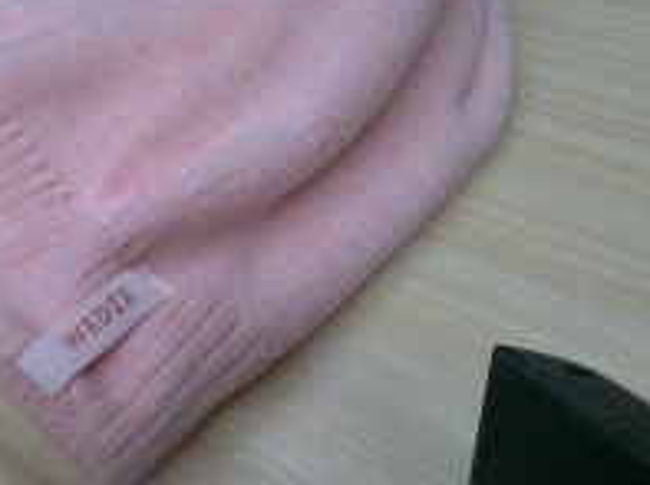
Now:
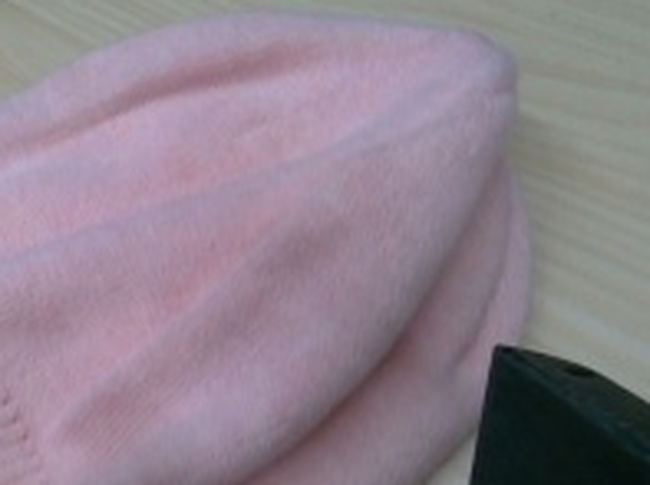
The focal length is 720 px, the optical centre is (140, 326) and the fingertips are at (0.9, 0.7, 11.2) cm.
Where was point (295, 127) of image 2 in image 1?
out of view
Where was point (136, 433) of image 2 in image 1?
[183, 165]
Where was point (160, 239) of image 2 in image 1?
[181, 4]
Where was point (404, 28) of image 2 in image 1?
out of view
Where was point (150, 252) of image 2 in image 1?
[174, 14]
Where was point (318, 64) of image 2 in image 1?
out of view
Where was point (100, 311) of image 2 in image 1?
[130, 75]
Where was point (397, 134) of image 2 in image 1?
out of view
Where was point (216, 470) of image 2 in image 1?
[273, 163]
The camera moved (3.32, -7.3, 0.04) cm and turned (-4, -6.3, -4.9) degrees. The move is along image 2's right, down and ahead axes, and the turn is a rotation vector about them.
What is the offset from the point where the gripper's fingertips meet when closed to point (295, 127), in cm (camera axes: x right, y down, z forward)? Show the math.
Match in image 1: out of view, so can't triangulate
Estimated depth ≈ 20.1 cm
Right of the camera = (x - centre x) * depth / focal length = (295 - 140) * 20.1 / 720 = 4.3 cm
Down from the camera = (y - centre y) * depth / focal length = (127 - 326) * 20.1 / 720 = -5.6 cm
Offset = (right, down, depth) - fingertips = (4.3, -5.6, 20.1) - (0.9, 0.7, 11.2) = (3.4, -6.3, 8.9) cm
Between the fingers? no
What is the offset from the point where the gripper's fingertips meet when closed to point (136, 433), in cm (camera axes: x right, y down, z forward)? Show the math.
Match in image 1: (183, 165)
Lens distortion: small
Without the rotation = (183, 165) rotated by (4, 6.3, 4.9) degrees = (281, 117)
Shift in y = 117 - 433 = -316 px
Pixels from centre = 117 - 326 = -209 px
Depth = (focal length * move down - pixels from centre * move ahead) / shift = (720 * (-7.3) - (-209) * 0.04) / (-316) = (-5256 - (-8.36)) / (-316) = -5247.64 / (-316) = 16.6 cm
Right of the camera = (x - centre x) * depth / focal length = (136 - 140) * 16.6 / 720 = -0.1 cm
Down from the camera = (y - centre y) * depth / focal length = (433 - 326) * 16.6 / 720 = 2.5 cm
Offset = (right, down, depth) - fingertips = (-0.1, 2.5, 16.6) - (0.9, 0.7, 11.2) = (-1.0, 1.8, 5.4) cm
Between the fingers? no
